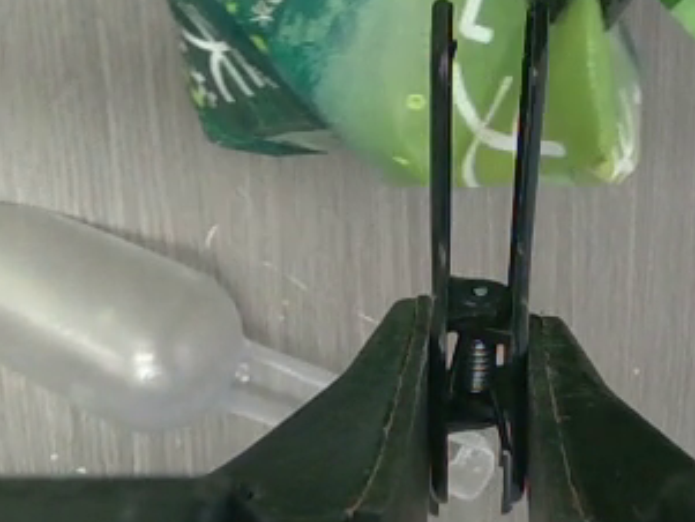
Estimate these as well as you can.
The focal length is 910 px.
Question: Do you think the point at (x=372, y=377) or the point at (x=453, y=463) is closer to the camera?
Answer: point at (x=372, y=377)

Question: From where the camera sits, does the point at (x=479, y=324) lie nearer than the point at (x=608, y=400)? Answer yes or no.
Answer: no

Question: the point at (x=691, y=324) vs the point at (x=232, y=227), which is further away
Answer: point at (x=691, y=324)

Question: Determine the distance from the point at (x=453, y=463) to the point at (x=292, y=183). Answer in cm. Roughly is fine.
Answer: 14

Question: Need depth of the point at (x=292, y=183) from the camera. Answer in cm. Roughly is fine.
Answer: 36

